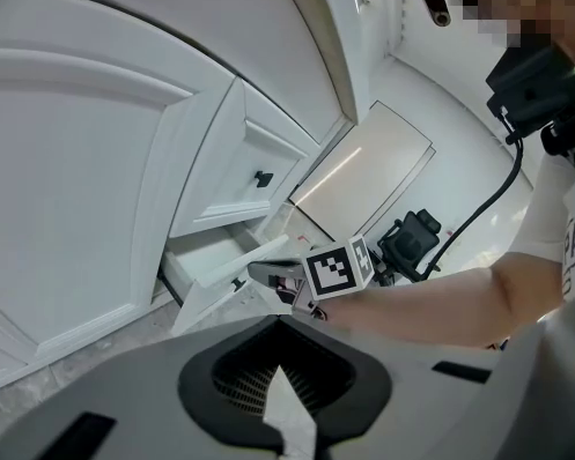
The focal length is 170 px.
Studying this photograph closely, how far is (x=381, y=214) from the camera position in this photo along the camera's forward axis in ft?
6.709

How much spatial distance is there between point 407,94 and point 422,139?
901 mm

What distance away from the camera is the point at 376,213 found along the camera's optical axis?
202.8 cm

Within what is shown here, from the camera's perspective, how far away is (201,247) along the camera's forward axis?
0.429m

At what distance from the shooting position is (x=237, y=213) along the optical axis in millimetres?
330

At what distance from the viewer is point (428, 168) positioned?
201.5 centimetres

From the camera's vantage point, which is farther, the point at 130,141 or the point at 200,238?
the point at 200,238

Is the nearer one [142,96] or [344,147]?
[142,96]

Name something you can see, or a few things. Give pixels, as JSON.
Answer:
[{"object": "drawer", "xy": [221, 273]}]

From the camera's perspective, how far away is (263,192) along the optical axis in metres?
0.371

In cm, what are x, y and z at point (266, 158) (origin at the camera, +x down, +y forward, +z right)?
(-12.1, 28.2, -3.4)

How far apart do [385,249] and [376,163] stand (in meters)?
1.099

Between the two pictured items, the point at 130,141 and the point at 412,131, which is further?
the point at 412,131

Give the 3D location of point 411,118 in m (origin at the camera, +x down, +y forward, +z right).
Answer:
(-1.628, 2.030, 1.825)

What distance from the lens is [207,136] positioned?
6.35 inches

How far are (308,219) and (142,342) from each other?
1.973m

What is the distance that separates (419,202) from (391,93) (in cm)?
172.5

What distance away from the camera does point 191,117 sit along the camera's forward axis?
0.131 meters
